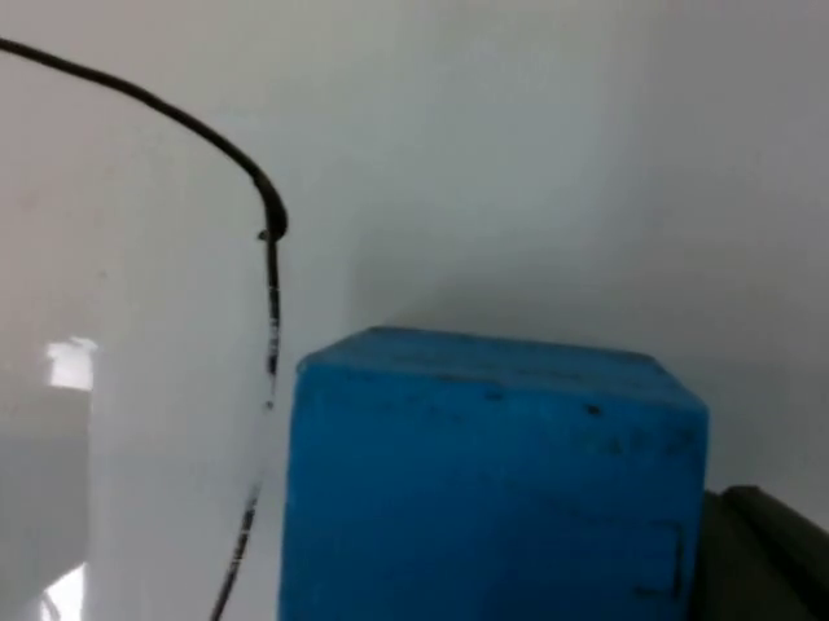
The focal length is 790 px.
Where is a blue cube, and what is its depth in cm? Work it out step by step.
Location: (479, 479)
Edges: (289, 474), (704, 474)
Size in pixels = 704 - 289 = 415 px
Actual size ≈ 4.9 cm
Depth = focal length · actual size / size in pixels = 790 · 4.9 / 415 = 9.3 cm
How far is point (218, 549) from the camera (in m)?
0.154
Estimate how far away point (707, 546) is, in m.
0.099
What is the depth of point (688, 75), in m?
0.135
